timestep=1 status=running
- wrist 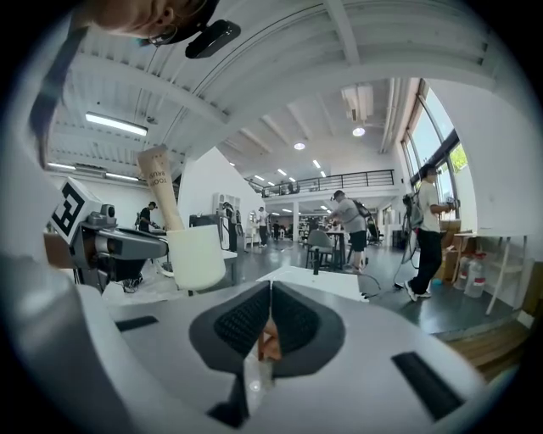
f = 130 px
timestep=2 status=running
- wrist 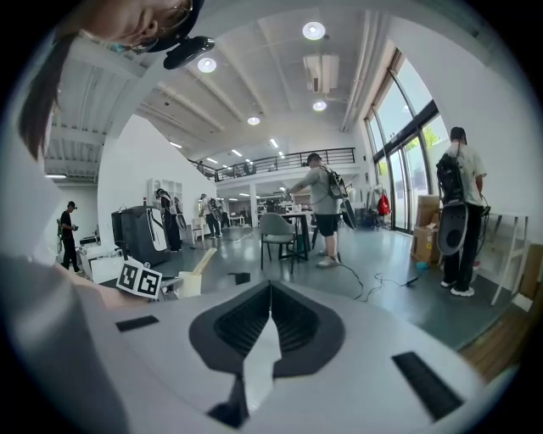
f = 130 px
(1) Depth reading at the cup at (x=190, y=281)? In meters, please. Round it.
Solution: 0.4 meters
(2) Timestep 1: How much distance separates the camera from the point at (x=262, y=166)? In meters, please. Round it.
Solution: 8.8 meters
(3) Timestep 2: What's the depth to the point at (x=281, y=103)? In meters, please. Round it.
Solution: 5.0 meters
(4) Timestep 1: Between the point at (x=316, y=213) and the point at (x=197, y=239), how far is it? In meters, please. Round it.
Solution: 8.3 meters
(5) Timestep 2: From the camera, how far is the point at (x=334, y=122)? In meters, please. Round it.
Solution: 5.3 meters
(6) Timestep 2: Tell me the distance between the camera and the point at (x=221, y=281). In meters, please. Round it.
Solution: 1.4 meters
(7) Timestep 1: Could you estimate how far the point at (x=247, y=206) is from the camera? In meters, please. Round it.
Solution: 5.2 meters
